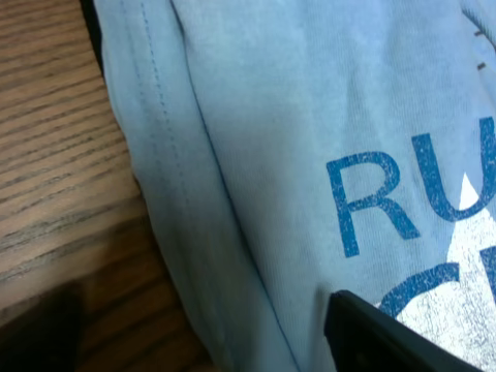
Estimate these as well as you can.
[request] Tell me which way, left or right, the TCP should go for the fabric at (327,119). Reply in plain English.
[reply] Horizontally, the fabric at (327,119) is offset from the gripper to the right.
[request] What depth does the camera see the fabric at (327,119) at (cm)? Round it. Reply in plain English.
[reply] The camera sees the fabric at (327,119) at a depth of 11 centimeters.
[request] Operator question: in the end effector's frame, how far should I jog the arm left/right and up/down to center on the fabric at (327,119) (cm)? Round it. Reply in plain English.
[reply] The alignment correction needed for the fabric at (327,119) in the end effector's frame is 4 centimeters to the right and 4 centimeters up.
